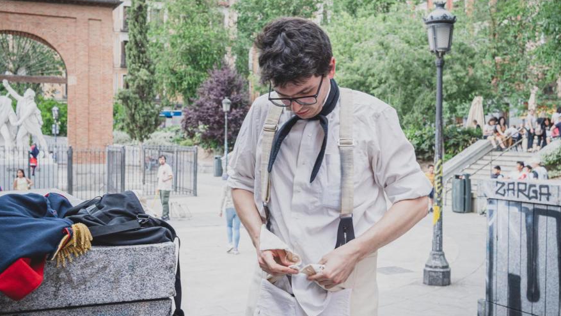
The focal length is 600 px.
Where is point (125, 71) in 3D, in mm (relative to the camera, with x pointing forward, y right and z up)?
(64980, -16616, 9232)

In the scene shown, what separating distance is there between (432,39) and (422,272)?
376cm

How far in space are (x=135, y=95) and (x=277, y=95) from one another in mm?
35923

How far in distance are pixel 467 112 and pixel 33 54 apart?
29138 millimetres

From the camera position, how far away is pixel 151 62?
124ft

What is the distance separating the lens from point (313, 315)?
227 centimetres

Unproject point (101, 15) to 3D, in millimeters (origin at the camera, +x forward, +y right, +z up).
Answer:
(24297, -7179, 5704)

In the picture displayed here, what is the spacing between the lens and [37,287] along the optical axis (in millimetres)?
2369

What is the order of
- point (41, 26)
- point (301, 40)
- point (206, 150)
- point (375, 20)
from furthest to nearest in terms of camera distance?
point (206, 150)
point (375, 20)
point (41, 26)
point (301, 40)

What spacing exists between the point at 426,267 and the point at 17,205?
24.1ft

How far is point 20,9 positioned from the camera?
74.5 feet

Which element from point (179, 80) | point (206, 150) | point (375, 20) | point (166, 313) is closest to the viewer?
point (166, 313)

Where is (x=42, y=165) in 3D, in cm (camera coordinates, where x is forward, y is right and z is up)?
(2201, -866, -27)

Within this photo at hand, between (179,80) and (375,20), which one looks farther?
(179,80)

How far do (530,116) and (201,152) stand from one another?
24110 mm

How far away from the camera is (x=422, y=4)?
5186 centimetres

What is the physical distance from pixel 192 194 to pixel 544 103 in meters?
22.9

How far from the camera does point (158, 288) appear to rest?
2.63 meters

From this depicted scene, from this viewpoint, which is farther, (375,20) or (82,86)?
(375,20)

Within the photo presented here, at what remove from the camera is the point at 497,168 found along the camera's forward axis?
18.5 meters

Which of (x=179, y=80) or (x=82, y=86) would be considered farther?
(x=179, y=80)

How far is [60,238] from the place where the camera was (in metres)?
2.37

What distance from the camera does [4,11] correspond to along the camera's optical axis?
22.5 m
